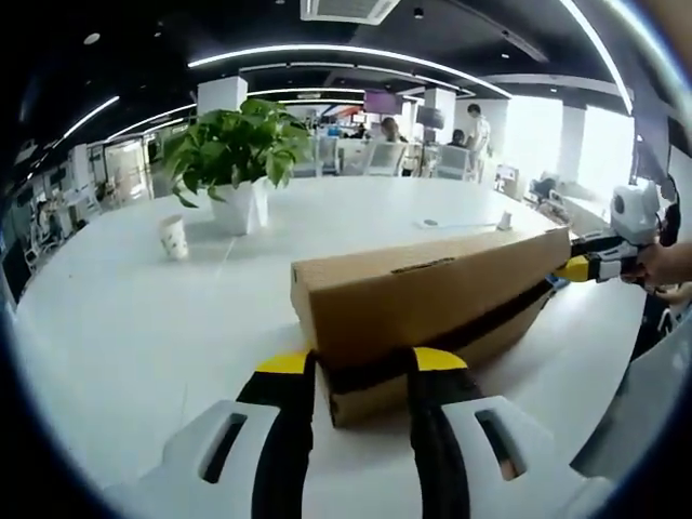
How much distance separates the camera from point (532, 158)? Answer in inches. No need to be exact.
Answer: Close to 146 inches.
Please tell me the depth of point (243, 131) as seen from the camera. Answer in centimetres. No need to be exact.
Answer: 37 centimetres, roughly.
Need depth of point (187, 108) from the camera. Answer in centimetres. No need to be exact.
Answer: 380 centimetres from the camera.
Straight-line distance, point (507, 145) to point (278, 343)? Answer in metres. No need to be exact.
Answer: About 6.15 metres.
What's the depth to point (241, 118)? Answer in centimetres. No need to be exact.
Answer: 33 centimetres from the camera.
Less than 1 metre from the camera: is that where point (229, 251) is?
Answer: Yes
